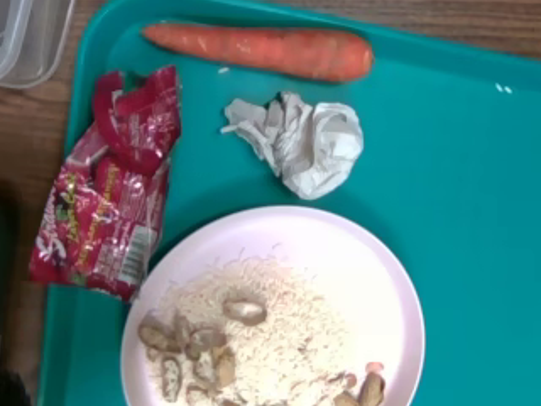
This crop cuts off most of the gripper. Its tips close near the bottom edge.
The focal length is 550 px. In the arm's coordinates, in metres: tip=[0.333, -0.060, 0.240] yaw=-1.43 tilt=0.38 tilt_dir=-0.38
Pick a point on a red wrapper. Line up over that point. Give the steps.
Red wrapper: at (103, 180)
Going straight down, the gripper lands at: (210, 212)
Gap right in the picture ≈ -0.059 m
Gap up in the picture ≈ 0.021 m
Picture right, in the arm's axes = (cos(yaw), sin(yaw)) = (cos(-1.43), sin(-1.43)) = (0.140, -0.990)
Picture up, in the arm's axes = (-sin(yaw), cos(yaw)) = (0.990, 0.140)
Move = gap right × picture right + gap up × picture up = -0.059 × (0.140, -0.990) + 0.021 × (0.990, 0.140) = (0.013, 0.061) m
Target = tip + move = (0.333, -0.060) + (0.013, 0.061) = (0.346, 0.001) m
Length of the move = √(0.013² + 0.061²) = 0.062 m
Lined up before the move (within 0.02 m)? 0.062 ≥ 0.02, so no
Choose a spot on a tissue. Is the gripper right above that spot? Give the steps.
Tissue: at (300, 139)
Going straight down, the gripper lands at: (210, 212)
Gap right in the picture ≈ 0.048 m
Gap up in the picture ≈ 0.044 m
Picture right, in the arm's axes = (cos(yaw), sin(yaw)) = (cos(-1.43), sin(-1.43)) = (0.140, -0.990)
Picture up, in the arm's axes = (-sin(yaw), cos(yaw)) = (0.990, 0.140)
Move = gap right × picture right + gap up × picture up = 0.048 × (0.140, -0.990) + 0.044 × (0.990, 0.140) = (0.050, -0.041) m
Target = tip + move = (0.333, -0.060) + (0.050, -0.041) = (0.383, -0.101) m
Length of the move = √(0.050² + (-0.041)²) = 0.065 m
Lined up (within 0.02 m)? 0.065 ≥ 0.02, so no
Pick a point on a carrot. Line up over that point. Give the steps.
Carrot: at (256, 49)
Going straight down, the gripper lands at: (210, 212)
Gap right in the picture ≈ 0.024 m
Gap up in the picture ≈ 0.094 m
Picture right, in the arm's axes = (cos(yaw), sin(yaw)) = (cos(-1.43), sin(-1.43)) = (0.140, -0.990)
Picture up, in the arm's axes = (-sin(yaw), cos(yaw)) = (0.990, 0.140)
Move = gap right × picture right + gap up × picture up = 0.024 × (0.140, -0.990) + 0.094 × (0.990, 0.140) = (0.096, -0.011) m
Target = tip + move = (0.333, -0.060) + (0.096, -0.011) = (0.429, -0.071) m
Length of the move = √(0.096² + (-0.011)²) = 0.097 m
Lined up before the move (within 0.02 m)? 0.097 ≥ 0.02, so no
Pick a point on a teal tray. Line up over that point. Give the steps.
Teal tray: at (492, 156)
Going straight down, the gripper lands at: (210, 212)
Gap right in the picture ≈ 0.185 m
Gap up in the picture ≈ 0.034 m
Picture right, in the arm's axes = (cos(yaw), sin(yaw)) = (cos(-1.43), sin(-1.43)) = (0.140, -0.990)
Picture up, in the arm's axes = (-sin(yaw), cos(yaw)) = (0.990, 0.140)
Move = gap right × picture right + gap up × picture up = 0.185 × (0.140, -0.990) + 0.034 × (0.990, 0.140) = (0.060, -0.178) m
Target = tip + move = (0.333, -0.060) + (0.060, -0.178) = (0.393, -0.238) m
Length of the move = √(0.060² + (-0.178)²) = 0.188 m
Lined up before the move (within 0.02 m)? 0.188 ≥ 0.02, so no
